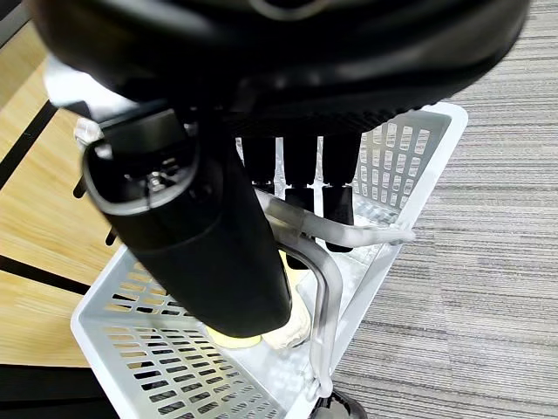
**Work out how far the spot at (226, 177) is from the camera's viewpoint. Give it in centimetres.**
6.2 cm

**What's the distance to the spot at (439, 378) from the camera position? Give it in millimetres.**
492 mm

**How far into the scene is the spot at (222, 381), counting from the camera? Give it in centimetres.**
33.0 cm

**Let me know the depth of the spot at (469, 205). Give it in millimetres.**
642 mm

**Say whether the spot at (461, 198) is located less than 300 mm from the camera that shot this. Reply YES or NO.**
NO

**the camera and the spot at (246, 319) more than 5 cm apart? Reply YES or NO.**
YES

